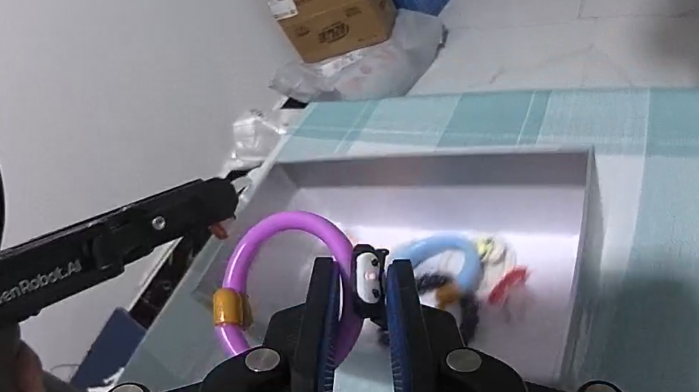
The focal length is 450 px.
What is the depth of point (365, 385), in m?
0.204
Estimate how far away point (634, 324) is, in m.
0.160
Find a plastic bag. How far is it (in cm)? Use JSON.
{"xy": [378, 71], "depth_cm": 108.0}
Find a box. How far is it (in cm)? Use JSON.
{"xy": [334, 6], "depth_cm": 108.5}
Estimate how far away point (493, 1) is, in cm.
129.0
